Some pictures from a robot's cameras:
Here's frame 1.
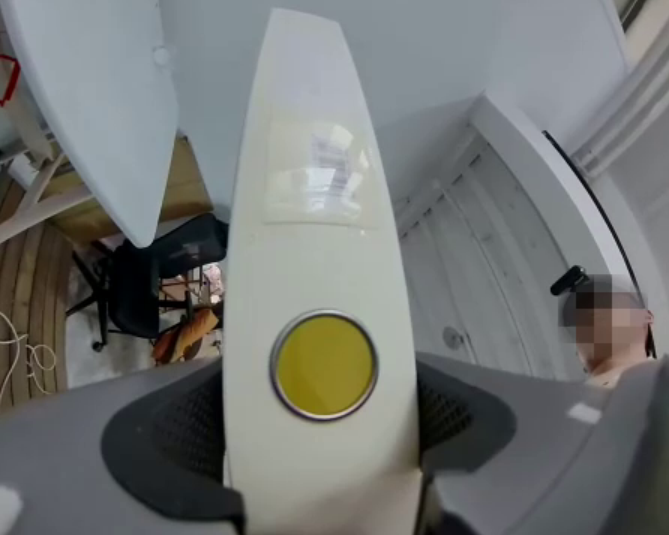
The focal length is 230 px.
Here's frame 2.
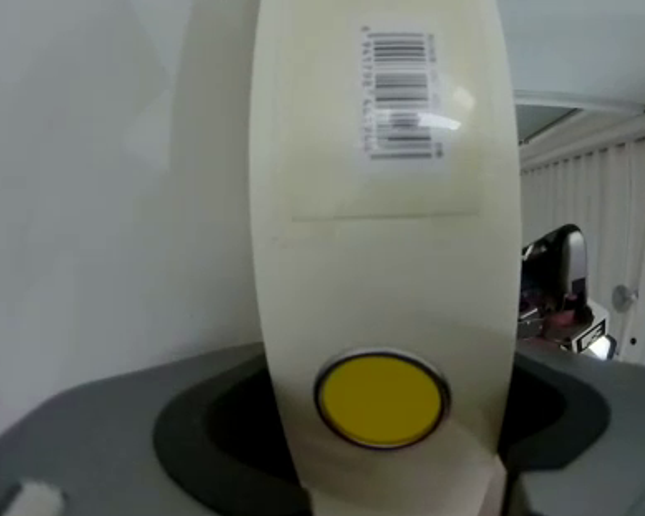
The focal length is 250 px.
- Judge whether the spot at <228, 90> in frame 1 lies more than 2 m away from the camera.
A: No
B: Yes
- A
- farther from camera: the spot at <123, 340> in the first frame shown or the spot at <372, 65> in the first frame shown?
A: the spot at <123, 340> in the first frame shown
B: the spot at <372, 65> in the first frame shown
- A
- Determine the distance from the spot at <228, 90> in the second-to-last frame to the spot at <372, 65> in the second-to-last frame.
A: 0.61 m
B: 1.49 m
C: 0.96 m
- A
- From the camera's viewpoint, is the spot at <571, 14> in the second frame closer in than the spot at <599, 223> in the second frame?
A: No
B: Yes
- B
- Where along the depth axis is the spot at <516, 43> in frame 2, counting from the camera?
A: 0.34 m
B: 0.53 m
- B
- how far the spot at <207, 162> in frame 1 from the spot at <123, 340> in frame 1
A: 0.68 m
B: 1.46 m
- B
